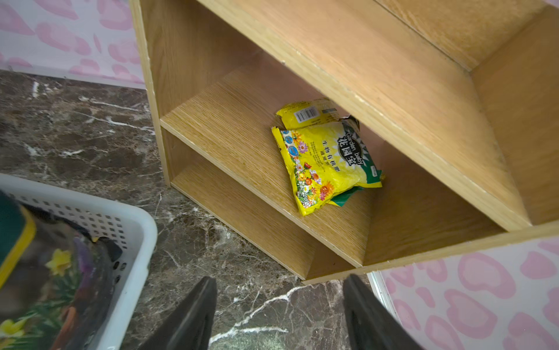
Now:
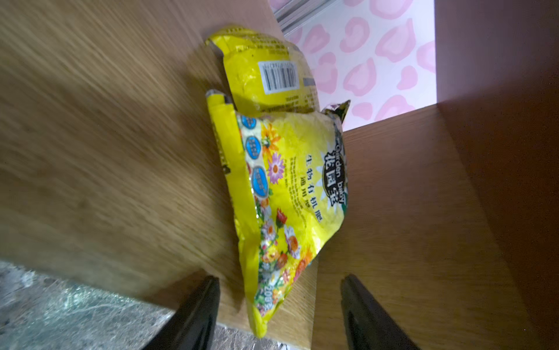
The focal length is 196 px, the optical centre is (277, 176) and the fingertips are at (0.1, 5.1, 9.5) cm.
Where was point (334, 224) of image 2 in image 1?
[352, 174]
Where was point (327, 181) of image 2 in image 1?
[343, 153]
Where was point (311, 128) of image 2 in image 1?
[322, 128]
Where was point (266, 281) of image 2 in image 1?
[302, 189]
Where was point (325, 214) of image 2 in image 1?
[343, 169]
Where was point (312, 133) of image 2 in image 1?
[323, 130]
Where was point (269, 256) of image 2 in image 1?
[300, 177]
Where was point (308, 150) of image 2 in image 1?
[322, 138]
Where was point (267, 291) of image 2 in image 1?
[304, 195]
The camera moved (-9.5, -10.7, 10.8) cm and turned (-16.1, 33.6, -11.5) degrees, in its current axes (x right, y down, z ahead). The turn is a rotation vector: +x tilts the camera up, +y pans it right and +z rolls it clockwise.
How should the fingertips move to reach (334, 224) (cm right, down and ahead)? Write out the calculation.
In image 1: (352, 174)
Lens distortion: small
Corrected for the turn = (352, 174) rotated by (16.1, -33.6, 11.5) degrees = (238, 121)
Parallax in y = 121 - 224 = -103 px
Pixels from centre = 121 - 176 = -55 px
Depth = (focal length * move down - pixels from centre * move ahead) / parallax = (196 * (-10.7) - (-55) * 10.8) / (-103) = (-2097.2 - (-594)) / (-103) = -1503.2 / (-103) = 14.6 cm
Right of the camera: about 4.3 cm
Down from the camera: about 3.4 cm
Offset = (right, down, depth) - fingertips = (4.3, 3.4, 14.6) - (0.1, 5.1, 9.5) = (4.2, -1.7, 5.1) cm
Would closing now pinch that exact spot? no
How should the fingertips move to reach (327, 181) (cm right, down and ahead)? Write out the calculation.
In image 1: (343, 153)
Lens distortion: small
Corrected for the turn = (343, 153) rotated by (16.1, -33.6, 11.5) degrees = (234, 96)
Parallax in x = 234 - 327 = -93 px
Pixels from centre = 234 - 277 = -43 px
Depth = (focal length * move right - pixels from centre * move ahead) / parallax = (196 * (-9.5) - (-43) * 10.8) / (-93) = (-1862 - (-464.4)) / (-93) = -1397.6 / (-93) = 15.0 cm
Right of the camera = (x - centre x) * depth / focal length = (327 - 277) * 15.0 / 196 = 3.8 cm
Down from the camera = (y - centre y) * depth / focal length = (181 - 176) * 15.0 / 196 = 0.4 cm
Offset = (right, down, depth) - fingertips = (3.8, 0.4, 15.0) - (0.1, 5.1, 9.5) = (3.7, -4.7, 5.5) cm
Would closing now pinch that exact spot? no
